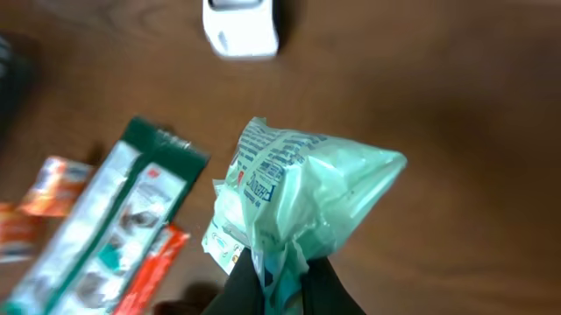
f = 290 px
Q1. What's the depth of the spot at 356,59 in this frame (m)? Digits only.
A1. 0.343

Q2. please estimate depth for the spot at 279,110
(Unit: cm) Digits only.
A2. 35.1

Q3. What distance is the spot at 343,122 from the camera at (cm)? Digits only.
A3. 32.7

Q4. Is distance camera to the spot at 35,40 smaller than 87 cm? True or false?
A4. true

